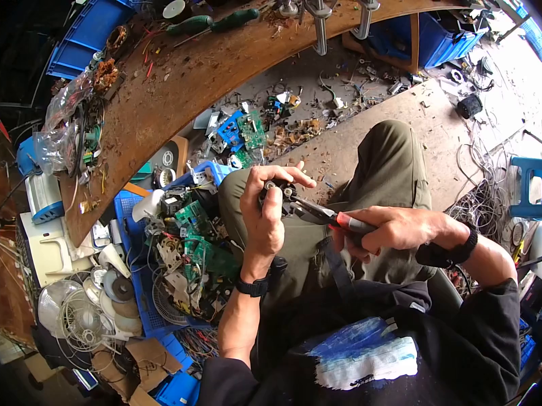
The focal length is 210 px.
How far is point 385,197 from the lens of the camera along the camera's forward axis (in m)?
0.385

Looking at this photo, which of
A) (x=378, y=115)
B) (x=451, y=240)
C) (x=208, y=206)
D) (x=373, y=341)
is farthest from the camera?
(x=378, y=115)

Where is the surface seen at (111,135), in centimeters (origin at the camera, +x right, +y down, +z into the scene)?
(-37.7, -15.9, 36.4)

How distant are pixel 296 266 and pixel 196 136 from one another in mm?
989

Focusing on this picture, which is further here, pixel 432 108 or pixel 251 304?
pixel 432 108

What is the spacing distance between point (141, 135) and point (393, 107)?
102.9 centimetres

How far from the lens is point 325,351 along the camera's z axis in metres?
0.298

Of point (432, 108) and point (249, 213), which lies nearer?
point (249, 213)

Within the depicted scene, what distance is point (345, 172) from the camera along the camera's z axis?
2.889 feet

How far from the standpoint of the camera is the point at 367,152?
0.471 m

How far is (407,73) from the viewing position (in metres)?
0.767

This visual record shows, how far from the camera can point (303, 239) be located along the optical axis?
44.5 centimetres

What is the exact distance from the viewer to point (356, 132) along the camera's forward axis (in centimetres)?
85.8

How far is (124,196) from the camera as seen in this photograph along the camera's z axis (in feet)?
3.345

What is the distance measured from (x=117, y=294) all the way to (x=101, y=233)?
1.196ft

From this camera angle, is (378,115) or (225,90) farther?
(378,115)

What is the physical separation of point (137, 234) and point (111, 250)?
19.4 centimetres

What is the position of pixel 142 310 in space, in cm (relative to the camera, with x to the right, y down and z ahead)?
(-71.2, 59.0, 87.3)

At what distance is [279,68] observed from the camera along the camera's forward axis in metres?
0.943

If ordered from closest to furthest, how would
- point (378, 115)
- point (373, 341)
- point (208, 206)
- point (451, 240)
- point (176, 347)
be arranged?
point (451, 240) < point (373, 341) < point (208, 206) < point (378, 115) < point (176, 347)

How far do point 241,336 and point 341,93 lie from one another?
1.052 metres

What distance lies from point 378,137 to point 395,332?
0.422 meters

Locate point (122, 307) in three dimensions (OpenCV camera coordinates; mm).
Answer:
(-849, 594, 850)
